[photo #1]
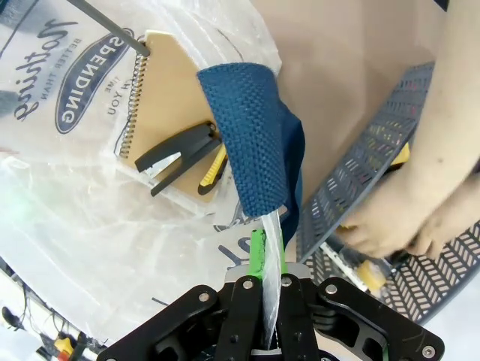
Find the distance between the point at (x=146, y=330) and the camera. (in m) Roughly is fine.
0.08
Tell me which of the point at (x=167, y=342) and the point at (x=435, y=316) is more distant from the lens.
point at (x=435, y=316)
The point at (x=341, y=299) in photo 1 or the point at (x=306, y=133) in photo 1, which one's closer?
point at (x=341, y=299) in photo 1
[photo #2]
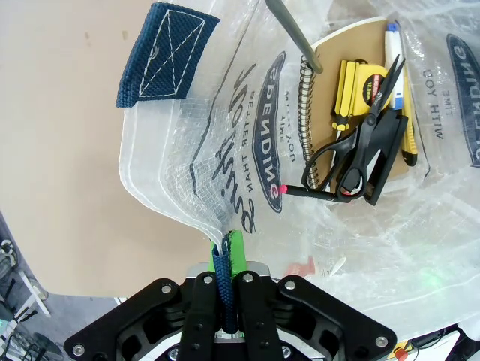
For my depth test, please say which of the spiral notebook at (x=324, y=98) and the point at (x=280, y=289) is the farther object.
spiral notebook at (x=324, y=98)
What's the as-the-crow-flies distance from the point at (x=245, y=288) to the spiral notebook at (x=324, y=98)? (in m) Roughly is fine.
0.26
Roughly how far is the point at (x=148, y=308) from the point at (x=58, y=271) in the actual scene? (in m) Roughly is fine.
0.43
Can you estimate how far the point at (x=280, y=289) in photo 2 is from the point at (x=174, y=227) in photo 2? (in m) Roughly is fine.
0.29
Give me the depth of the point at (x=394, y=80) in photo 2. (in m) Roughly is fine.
0.26
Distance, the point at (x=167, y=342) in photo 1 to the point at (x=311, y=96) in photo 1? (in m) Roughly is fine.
0.31
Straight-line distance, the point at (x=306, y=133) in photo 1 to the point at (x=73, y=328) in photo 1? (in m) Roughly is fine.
0.65
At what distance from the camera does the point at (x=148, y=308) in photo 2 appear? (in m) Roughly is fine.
0.10
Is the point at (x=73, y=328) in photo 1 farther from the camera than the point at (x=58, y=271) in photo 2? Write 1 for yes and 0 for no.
1
